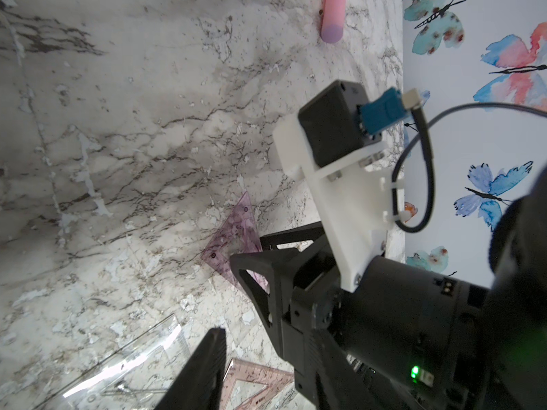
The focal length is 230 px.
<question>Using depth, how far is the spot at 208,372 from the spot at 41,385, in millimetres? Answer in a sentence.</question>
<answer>Taking depth into account, the spot at 208,372 and the spot at 41,385 are 118 millimetres apart.</answer>
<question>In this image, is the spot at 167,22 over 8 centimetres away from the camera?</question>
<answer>yes</answer>
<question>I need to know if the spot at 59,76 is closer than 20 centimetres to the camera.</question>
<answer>yes</answer>
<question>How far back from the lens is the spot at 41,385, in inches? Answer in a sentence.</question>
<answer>In camera coordinates, the spot at 41,385 has a depth of 4.5 inches.</answer>
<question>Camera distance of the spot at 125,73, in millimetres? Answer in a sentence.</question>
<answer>Measured from the camera, the spot at 125,73 is 140 millimetres away.</answer>
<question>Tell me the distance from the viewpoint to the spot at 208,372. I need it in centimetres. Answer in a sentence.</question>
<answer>The camera sees the spot at 208,372 at a depth of 6.9 centimetres.</answer>
